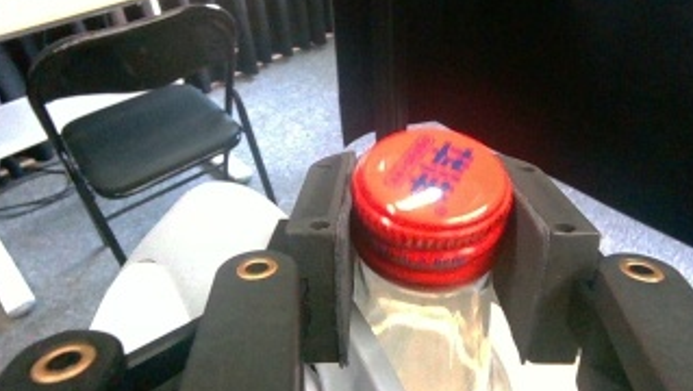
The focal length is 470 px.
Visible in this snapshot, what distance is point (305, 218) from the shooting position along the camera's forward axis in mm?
84

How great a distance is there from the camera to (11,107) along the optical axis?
1455 mm

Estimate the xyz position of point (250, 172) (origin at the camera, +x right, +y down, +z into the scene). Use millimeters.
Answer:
(-339, -83, 1713)

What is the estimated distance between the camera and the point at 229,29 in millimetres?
1043

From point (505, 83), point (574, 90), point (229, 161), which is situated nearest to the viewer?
point (574, 90)

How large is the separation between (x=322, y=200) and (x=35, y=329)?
1.533m

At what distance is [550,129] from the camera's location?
4.197 ft

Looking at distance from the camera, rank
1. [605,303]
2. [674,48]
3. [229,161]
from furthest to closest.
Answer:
1. [229,161]
2. [674,48]
3. [605,303]

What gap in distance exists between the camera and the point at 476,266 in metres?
0.089

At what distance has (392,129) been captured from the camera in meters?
1.511

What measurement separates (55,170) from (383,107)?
1.276 m

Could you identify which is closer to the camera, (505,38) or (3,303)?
(505,38)

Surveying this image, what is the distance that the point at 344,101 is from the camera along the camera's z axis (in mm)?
1443

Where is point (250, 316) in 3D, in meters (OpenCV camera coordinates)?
(-0.013, 0.016, 0.064)

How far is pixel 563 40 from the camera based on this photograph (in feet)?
3.654

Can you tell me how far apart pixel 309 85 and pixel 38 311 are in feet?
4.513

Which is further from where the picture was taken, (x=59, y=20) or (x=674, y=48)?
(x=59, y=20)

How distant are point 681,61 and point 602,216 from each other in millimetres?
490

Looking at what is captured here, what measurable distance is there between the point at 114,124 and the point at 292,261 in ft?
4.357

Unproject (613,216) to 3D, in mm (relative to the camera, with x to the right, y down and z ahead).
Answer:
(762, 60, 1294)

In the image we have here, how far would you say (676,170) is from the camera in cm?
108.3

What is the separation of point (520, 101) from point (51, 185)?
165.2 cm

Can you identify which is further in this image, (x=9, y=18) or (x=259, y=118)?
(x=259, y=118)
